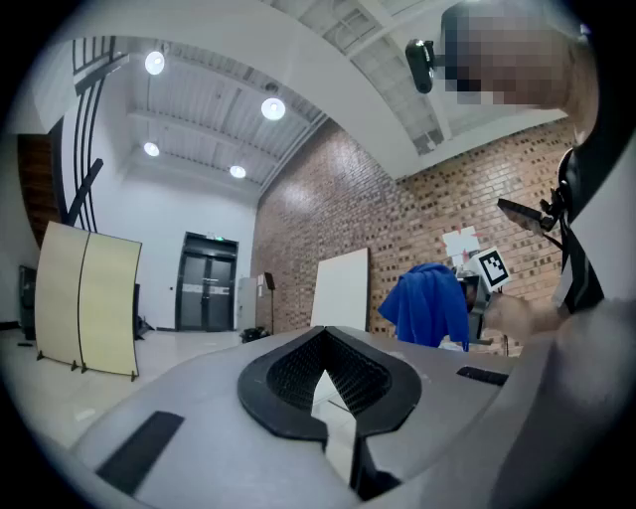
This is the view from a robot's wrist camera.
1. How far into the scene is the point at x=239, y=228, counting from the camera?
5407 millimeters
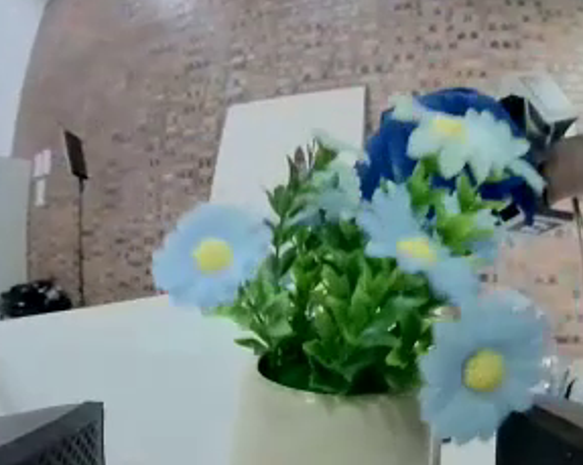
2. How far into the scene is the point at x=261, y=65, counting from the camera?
1936 millimeters
